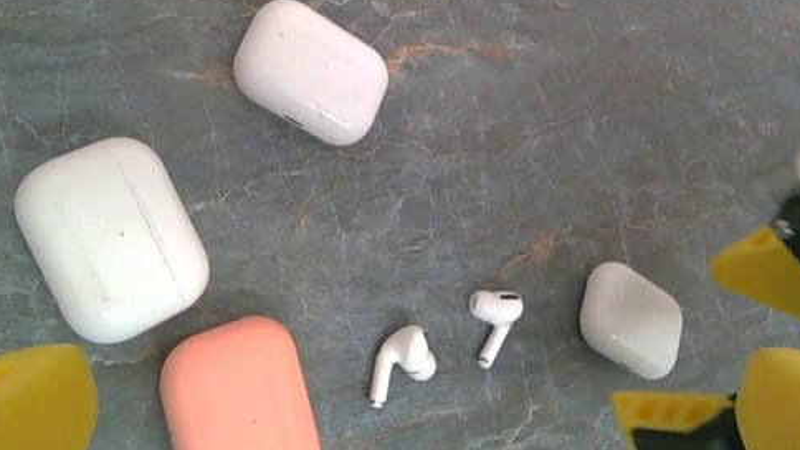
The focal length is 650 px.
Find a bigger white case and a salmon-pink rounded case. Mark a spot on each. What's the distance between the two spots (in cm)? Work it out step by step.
Bigger white case: pixel (109, 235), depth ≈ 19.4 cm
Salmon-pink rounded case: pixel (240, 416), depth ≈ 20.1 cm
Offset across the image ≈ 6.8 cm
Depth offset = 20.1 - 19.4 = 0.7 cm
Total distance = √(offset across the image² + depth offset²) = √(6.8² + 0.7²) = 6.8 cm
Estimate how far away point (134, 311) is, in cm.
19.4
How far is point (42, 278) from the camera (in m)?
0.20
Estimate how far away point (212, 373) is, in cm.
20.1
